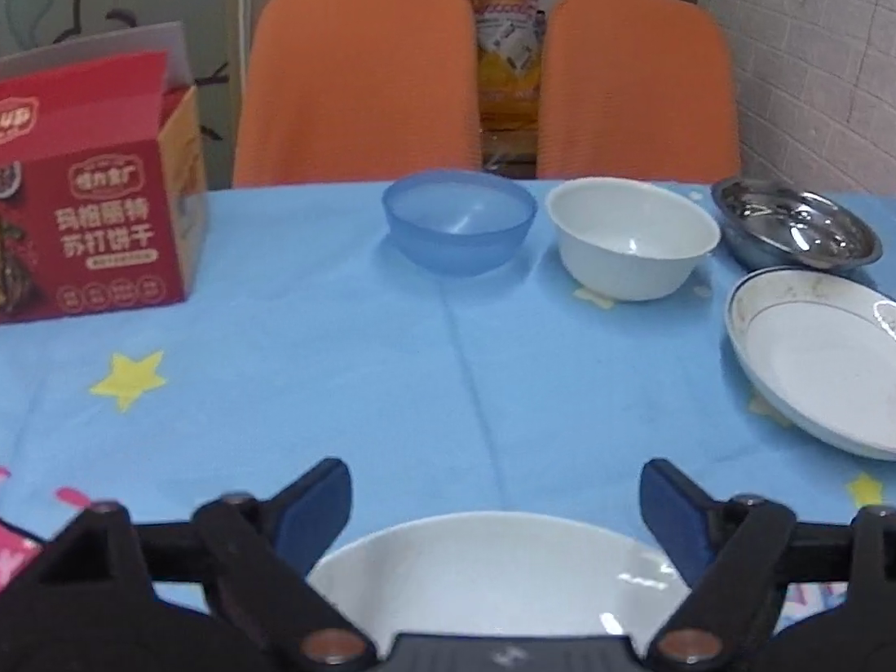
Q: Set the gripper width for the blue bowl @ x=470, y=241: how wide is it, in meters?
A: Roughly 0.085 meters
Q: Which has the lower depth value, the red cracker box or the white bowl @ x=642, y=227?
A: The red cracker box
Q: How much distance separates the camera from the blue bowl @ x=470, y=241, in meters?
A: Roughly 0.350 meters
